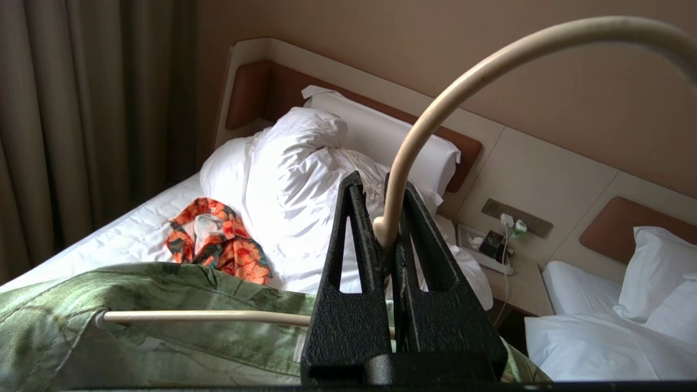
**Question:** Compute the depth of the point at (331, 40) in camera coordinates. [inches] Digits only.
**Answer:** 67.3

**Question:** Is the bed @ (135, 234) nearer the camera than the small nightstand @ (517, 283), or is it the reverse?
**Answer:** bed

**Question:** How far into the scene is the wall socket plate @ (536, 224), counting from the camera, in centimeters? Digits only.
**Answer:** 181.2

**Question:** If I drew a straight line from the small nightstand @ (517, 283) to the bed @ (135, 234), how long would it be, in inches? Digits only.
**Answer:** 64.6

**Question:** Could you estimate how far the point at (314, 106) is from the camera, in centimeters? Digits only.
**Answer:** 152.7

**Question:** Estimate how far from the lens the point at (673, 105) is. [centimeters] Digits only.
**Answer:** 144.6

